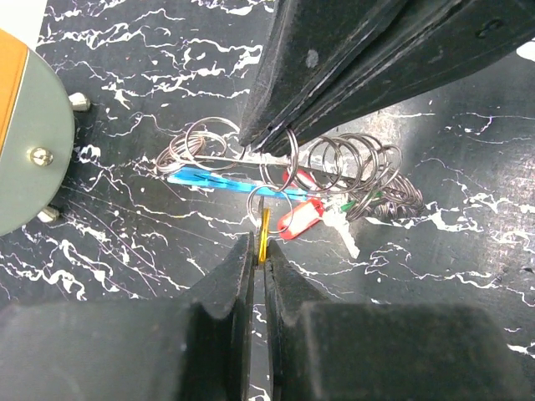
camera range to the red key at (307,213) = 297 millimeters
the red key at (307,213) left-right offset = Right 42 millimeters
